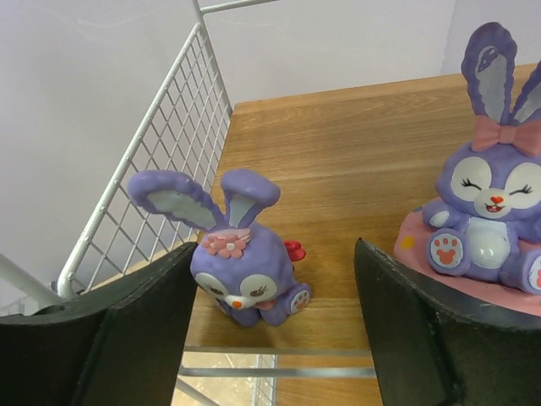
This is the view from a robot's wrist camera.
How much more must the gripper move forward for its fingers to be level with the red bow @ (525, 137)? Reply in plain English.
The gripper's remaining advance to be level with the red bow @ (525, 137) is 0.7 cm.
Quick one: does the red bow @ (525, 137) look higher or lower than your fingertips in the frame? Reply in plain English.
The red bow @ (525, 137) is higher in the frame.
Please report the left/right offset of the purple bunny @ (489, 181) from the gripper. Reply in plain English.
Relative to the jaws, the side-to-side position of the purple bunny @ (489, 181) is 7.5 cm right.
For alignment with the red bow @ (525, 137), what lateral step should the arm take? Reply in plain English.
Relative to the jaws, the side-to-side position of the red bow @ (525, 137) is 8.5 cm right.
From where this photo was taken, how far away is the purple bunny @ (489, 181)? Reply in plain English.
The camera is separated from the purple bunny @ (489, 181) by 11.4 cm.
